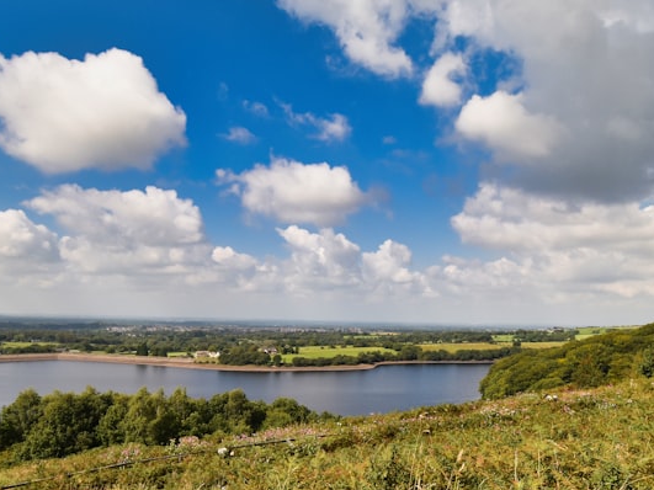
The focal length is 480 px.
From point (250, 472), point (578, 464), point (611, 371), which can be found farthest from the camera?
point (611, 371)

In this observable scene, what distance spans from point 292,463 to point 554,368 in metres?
64.7

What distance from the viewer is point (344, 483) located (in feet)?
13.9

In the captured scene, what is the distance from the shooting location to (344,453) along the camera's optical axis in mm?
6471

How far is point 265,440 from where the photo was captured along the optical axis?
11997 millimetres

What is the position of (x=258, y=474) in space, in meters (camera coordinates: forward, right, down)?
(5.78, -0.90, 3.01)

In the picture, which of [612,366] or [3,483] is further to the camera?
[612,366]

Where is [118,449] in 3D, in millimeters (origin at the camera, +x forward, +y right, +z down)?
(13893, -6509, 6493)

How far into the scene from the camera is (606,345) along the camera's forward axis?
2443 inches

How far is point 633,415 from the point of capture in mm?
7692

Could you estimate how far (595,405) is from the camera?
12.0 metres

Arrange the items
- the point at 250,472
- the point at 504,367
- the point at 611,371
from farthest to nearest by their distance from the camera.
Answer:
1. the point at 504,367
2. the point at 611,371
3. the point at 250,472

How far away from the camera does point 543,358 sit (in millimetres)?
66534

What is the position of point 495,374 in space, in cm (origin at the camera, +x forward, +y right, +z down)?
(6720, 2386, 1926)

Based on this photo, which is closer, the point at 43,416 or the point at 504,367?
the point at 43,416

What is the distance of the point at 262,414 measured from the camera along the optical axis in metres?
42.3

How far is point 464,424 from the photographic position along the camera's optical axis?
10.7 m

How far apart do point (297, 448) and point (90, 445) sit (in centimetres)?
3221

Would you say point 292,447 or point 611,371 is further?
point 611,371

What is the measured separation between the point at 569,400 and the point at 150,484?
11813 millimetres

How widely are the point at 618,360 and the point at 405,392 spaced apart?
105 feet

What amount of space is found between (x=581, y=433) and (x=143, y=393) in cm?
3510

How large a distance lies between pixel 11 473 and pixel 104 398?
29.4 metres
